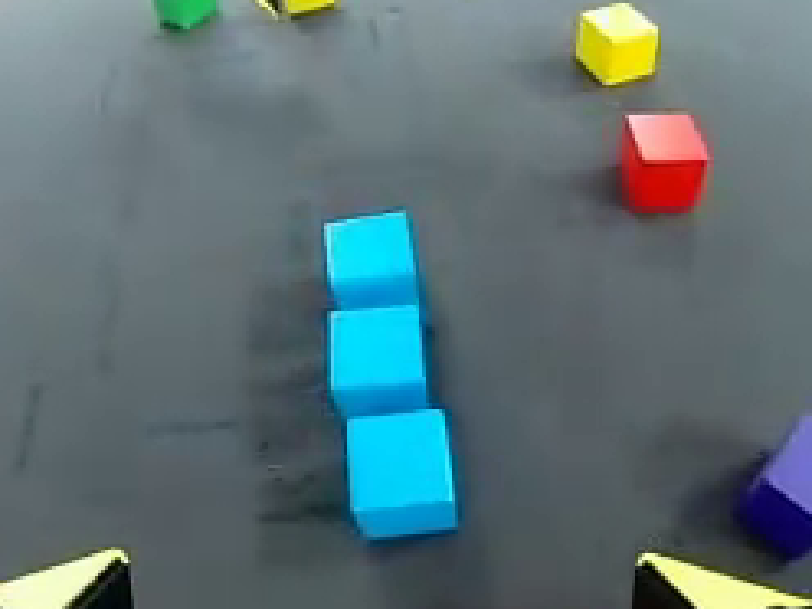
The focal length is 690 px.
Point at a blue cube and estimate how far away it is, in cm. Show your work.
Location: (401, 479)
Endpoints: (393, 416), (408, 536)
Size in pixels = √((408 − 393)² + (536 − 416)²) = 121 px
True size ≈ 3.7 cm
Depth = focal length × true size ÷ size in pixels = 690 × 3.7 ÷ 121 = 21.1 cm
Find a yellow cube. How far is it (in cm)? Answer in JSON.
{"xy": [620, 44], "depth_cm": 30.7}
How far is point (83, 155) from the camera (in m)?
0.348
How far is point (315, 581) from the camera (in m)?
0.209
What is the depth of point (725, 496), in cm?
20.7
